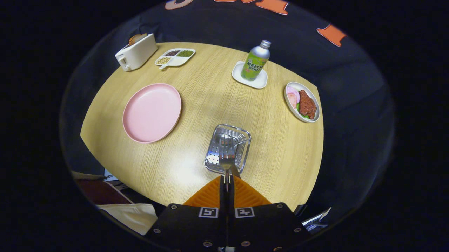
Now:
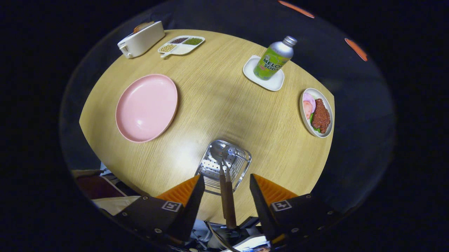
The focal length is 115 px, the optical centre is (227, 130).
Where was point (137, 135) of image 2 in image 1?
[145, 137]
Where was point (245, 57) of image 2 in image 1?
[232, 64]
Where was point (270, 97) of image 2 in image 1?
[258, 94]
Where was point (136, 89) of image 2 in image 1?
[140, 97]
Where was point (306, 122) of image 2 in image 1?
[294, 111]
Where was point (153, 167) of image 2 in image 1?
[162, 165]
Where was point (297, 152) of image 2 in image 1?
[292, 137]
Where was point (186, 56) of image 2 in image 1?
[181, 67]
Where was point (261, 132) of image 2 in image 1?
[255, 123]
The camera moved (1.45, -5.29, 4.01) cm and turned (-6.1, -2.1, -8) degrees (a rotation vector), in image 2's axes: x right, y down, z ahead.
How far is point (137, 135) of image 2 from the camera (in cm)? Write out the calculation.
In image 1: (145, 137)
Lens distortion: too large to triangulate
Depth: about 23.4 cm
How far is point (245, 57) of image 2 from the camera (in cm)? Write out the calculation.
In image 1: (232, 64)
Lens distortion: too large to triangulate
Depth: about 31.6 cm
